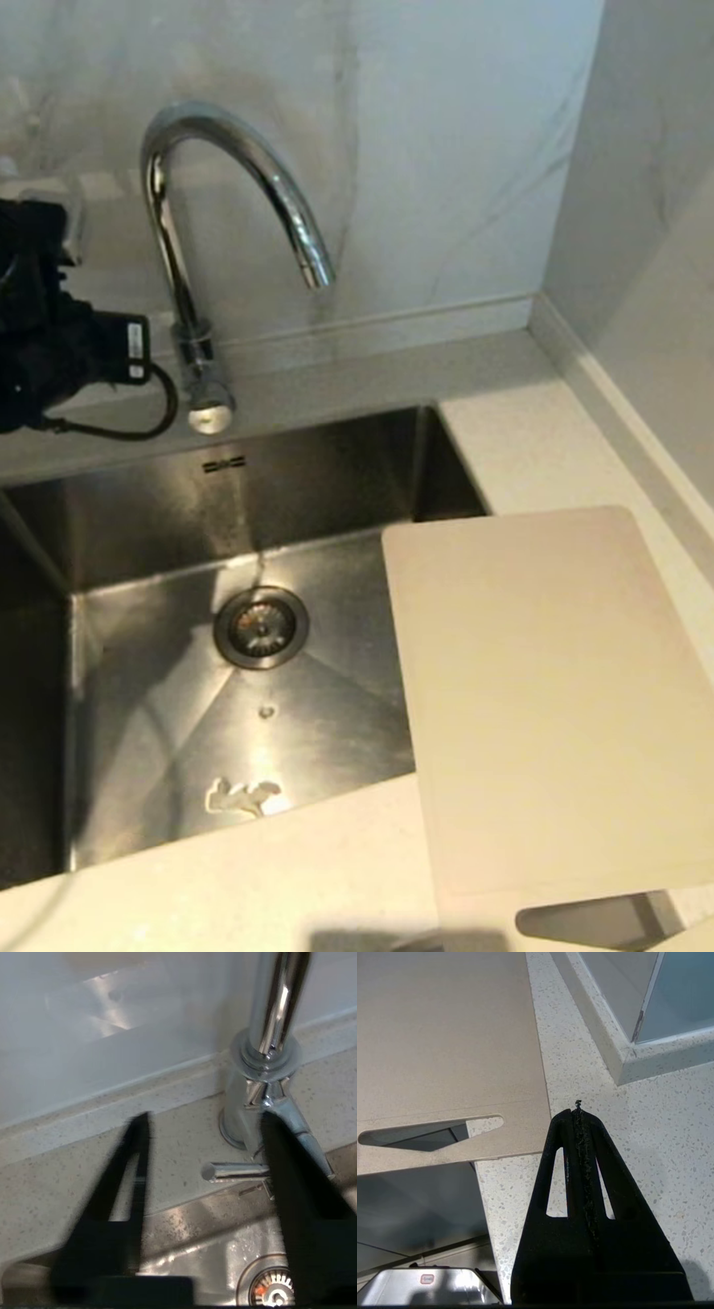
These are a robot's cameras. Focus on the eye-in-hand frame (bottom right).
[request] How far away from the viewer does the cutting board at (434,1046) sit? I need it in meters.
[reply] 0.39 m.
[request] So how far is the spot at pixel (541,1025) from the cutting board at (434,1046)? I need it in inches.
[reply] 5 in.
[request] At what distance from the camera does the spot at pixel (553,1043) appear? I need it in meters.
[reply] 0.39 m.
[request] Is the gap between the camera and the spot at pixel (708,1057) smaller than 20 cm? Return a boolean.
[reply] False
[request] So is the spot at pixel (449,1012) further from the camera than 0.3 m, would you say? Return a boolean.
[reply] True
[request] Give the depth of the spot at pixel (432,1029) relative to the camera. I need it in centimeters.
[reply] 40 cm.
